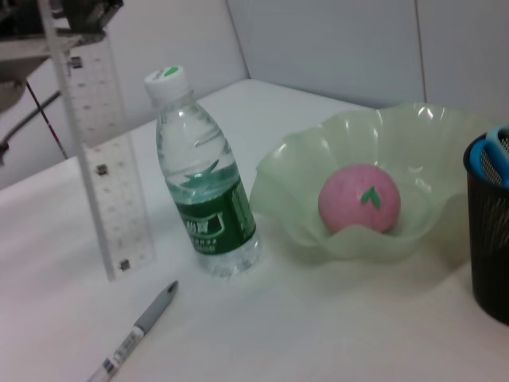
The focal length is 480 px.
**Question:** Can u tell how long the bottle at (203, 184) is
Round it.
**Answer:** 18 centimetres

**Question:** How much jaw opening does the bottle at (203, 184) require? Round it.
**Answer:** 6 centimetres

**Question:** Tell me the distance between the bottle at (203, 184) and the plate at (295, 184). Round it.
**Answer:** 13 centimetres

